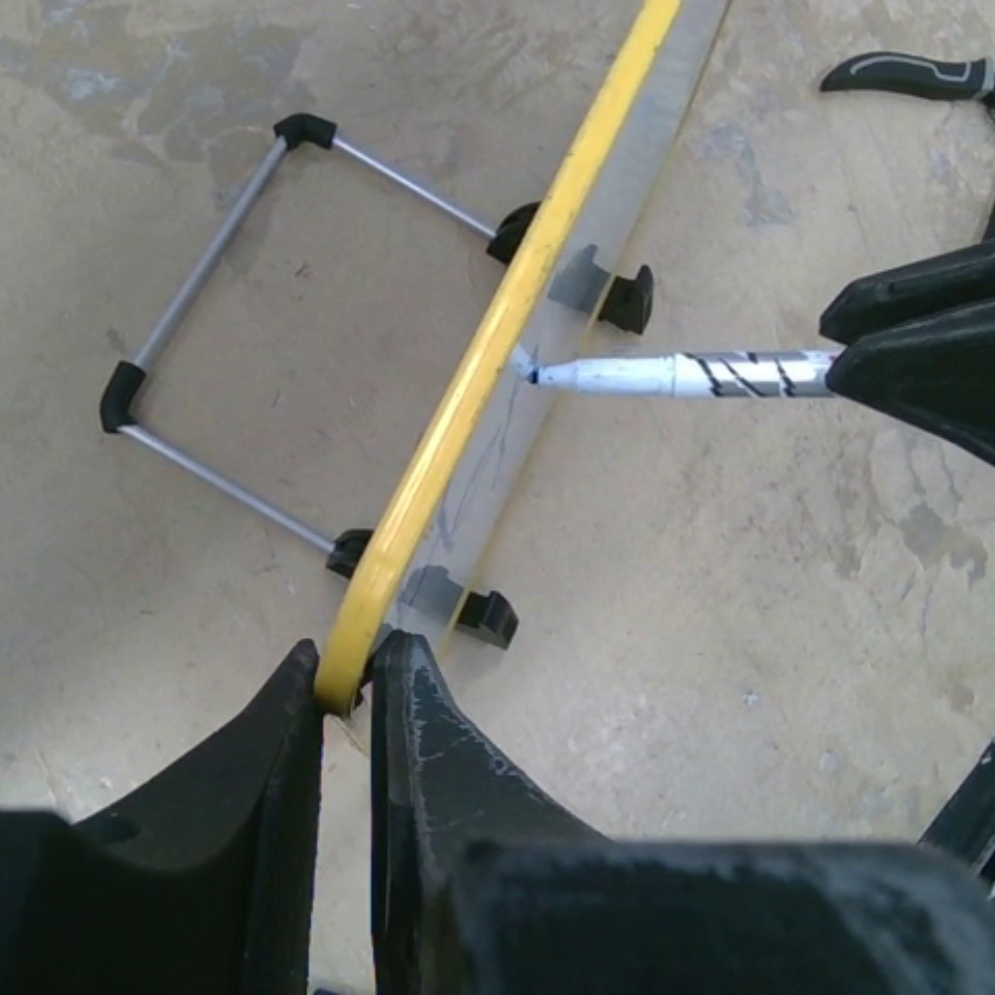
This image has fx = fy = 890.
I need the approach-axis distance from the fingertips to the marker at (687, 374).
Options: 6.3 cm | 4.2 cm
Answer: 6.3 cm
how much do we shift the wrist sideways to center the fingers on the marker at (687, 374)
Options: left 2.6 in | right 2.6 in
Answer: right 2.6 in
